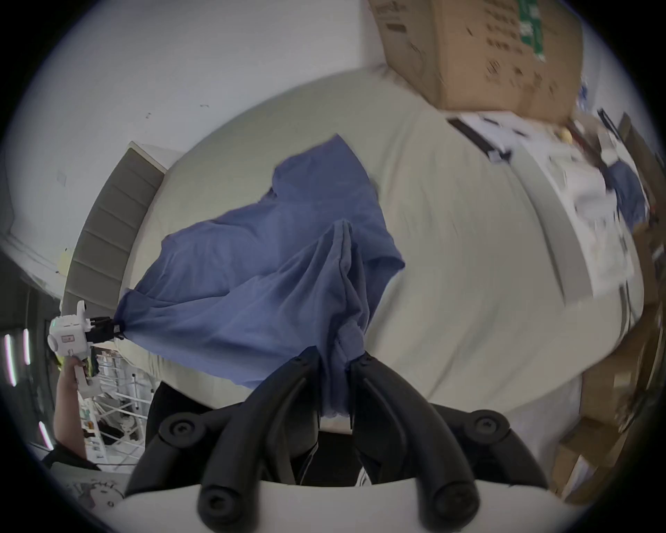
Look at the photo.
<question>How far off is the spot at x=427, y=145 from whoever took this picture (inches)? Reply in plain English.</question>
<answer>The camera is 12.0 in from the spot at x=427, y=145.</answer>
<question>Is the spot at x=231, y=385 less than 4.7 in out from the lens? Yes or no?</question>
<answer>No</answer>
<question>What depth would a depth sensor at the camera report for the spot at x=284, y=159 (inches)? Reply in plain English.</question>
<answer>Approximately 16.1 in.</answer>
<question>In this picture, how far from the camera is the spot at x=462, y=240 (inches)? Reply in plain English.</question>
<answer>Estimated at 9.2 in.</answer>
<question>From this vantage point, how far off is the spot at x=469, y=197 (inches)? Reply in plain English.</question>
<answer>Its depth is about 9.8 in.</answer>
